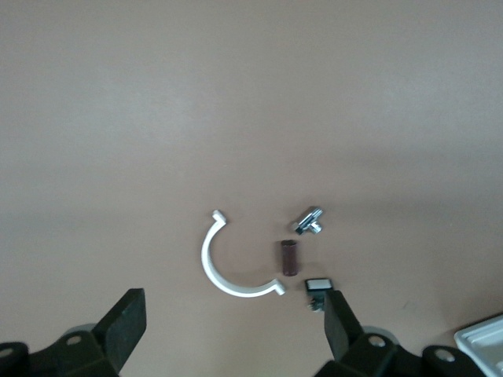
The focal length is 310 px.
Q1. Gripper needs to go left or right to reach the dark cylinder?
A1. right

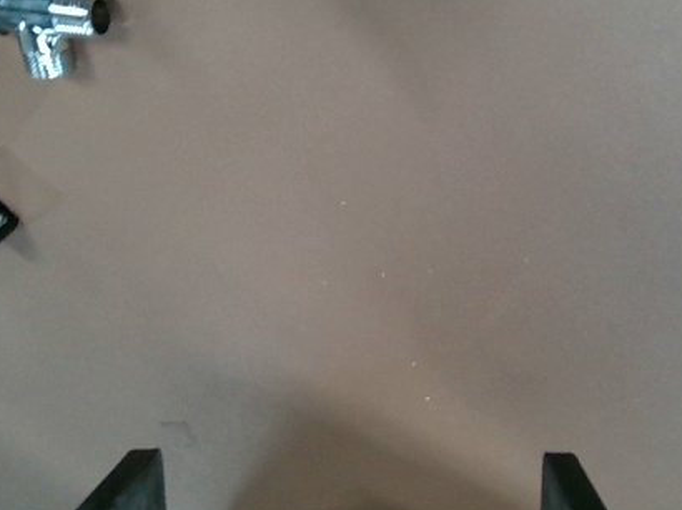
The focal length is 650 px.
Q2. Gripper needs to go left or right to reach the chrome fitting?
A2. left

